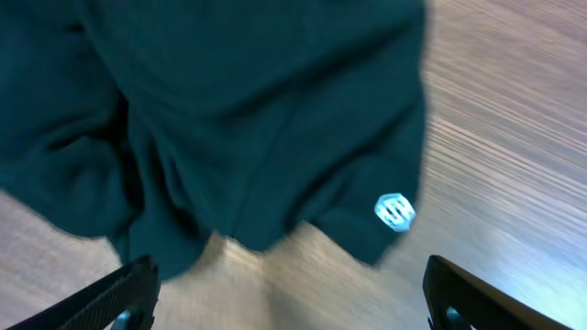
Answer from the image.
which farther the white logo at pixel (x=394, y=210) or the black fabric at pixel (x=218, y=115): The white logo
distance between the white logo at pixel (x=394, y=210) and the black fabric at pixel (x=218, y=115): 99 millimeters
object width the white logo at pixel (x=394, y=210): 22 millimeters
